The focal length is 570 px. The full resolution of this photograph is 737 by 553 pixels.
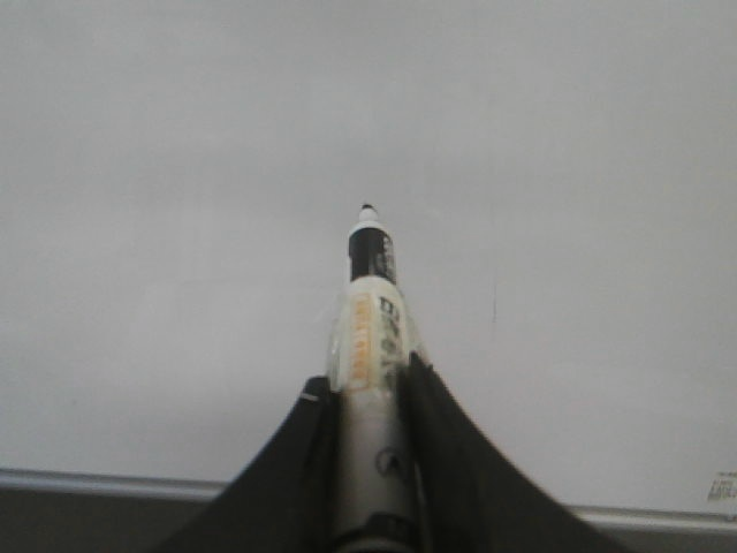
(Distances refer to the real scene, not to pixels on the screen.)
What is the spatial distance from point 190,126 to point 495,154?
15.5 cm

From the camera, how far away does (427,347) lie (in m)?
0.340

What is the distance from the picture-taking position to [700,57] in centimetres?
25.9

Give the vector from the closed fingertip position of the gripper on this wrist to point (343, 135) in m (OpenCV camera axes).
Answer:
(-0.014, -0.096, 0.170)

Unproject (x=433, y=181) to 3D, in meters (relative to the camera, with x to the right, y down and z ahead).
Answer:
(0.036, -0.042, 0.294)

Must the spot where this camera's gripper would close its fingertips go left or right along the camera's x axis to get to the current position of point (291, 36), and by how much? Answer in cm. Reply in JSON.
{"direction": "left", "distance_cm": 3.7}

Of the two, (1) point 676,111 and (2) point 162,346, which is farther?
(2) point 162,346

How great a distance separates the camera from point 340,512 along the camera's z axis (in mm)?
88

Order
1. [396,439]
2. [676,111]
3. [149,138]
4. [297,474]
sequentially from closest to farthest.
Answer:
[297,474] → [396,439] → [676,111] → [149,138]

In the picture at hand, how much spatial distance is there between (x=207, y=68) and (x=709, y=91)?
23.7 centimetres

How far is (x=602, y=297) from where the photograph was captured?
0.318 m

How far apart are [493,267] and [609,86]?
0.106 m

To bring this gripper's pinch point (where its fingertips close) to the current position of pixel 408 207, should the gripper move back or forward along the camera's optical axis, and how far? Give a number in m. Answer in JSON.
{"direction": "forward", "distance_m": 0.185}

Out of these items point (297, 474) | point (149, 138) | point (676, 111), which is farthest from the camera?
point (149, 138)

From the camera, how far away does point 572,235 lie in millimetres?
302

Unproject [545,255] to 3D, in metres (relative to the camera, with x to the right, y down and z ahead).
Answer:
(0.098, -0.004, 0.308)

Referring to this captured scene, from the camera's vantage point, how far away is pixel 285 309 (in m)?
0.335

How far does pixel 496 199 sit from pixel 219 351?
190mm

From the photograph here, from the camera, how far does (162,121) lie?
0.948ft

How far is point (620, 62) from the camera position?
263 mm

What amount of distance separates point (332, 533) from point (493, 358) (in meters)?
0.267

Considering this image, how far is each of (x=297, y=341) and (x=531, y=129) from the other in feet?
0.588

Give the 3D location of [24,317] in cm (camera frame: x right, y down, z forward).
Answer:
(-20.7, 3.3, 34.9)

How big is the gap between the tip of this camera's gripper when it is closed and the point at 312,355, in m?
0.236

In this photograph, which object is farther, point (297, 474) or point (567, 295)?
point (567, 295)

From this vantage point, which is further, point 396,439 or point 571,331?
point 571,331

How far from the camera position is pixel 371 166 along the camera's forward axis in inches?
11.52
